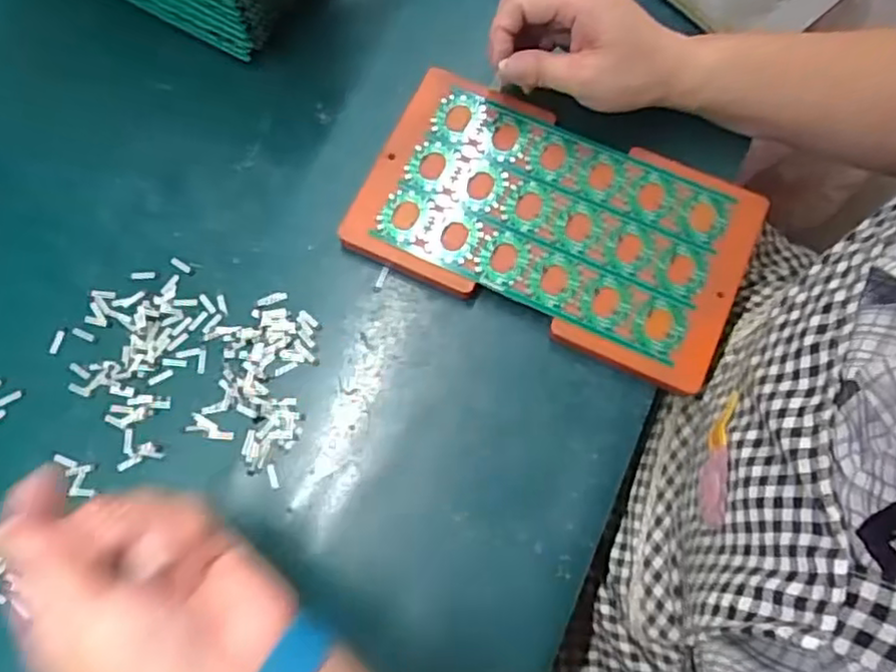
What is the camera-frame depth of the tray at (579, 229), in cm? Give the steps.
Opposite edges: (383, 147), (735, 300)
Physical size parallel to the image plane: about 24.4 cm
Size in pixels = sqrt((735 - 383)^2 + (300 - 147)^2) = 384 px
Focal length: about 680 px
Distance = focal length * physical size / size in pixels = 680 * 24.4 / 384 = 43.2 cm
